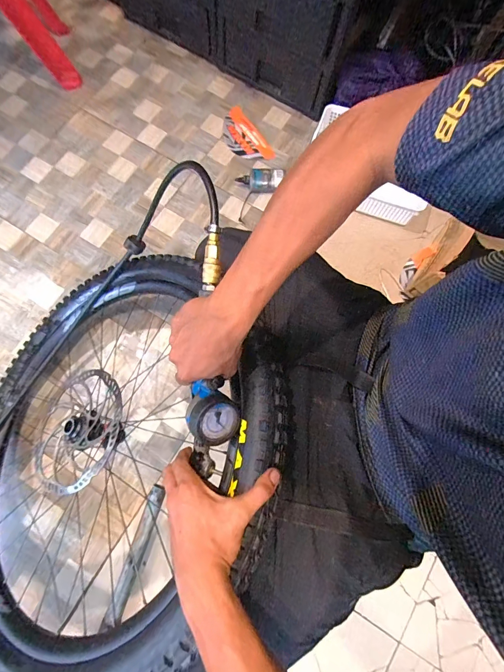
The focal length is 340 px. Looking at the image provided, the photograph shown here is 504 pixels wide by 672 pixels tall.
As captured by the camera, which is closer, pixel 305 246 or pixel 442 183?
pixel 442 183

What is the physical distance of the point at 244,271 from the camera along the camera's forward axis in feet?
1.18

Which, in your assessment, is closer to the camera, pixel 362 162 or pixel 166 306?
pixel 362 162

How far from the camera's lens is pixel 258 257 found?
0.35 m

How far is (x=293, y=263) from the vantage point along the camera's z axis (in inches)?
13.75

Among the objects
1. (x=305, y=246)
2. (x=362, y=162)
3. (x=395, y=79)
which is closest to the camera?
(x=362, y=162)

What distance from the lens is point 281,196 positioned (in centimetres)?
32.8

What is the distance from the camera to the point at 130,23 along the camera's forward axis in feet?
3.55

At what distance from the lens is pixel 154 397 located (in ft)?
2.63

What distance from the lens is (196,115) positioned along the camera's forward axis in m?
1.00

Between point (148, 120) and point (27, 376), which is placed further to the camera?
point (148, 120)

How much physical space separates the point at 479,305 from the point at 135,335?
74.1 centimetres

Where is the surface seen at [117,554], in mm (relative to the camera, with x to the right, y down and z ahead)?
(-283, 459, 709)

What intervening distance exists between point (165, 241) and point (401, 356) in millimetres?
713

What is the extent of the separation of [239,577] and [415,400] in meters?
0.27

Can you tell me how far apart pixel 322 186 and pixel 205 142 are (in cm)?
81.7

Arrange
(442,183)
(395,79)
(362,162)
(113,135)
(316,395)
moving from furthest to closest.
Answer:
(113,135)
(395,79)
(316,395)
(362,162)
(442,183)

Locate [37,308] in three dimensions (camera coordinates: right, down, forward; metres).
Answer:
(-0.545, -0.070, 0.856)

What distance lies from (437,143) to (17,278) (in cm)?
96.8

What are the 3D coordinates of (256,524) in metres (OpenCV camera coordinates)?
(0.005, 0.214, 0.381)

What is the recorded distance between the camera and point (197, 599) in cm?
32.6

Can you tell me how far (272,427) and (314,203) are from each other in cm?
26.2

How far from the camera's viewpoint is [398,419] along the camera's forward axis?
379mm
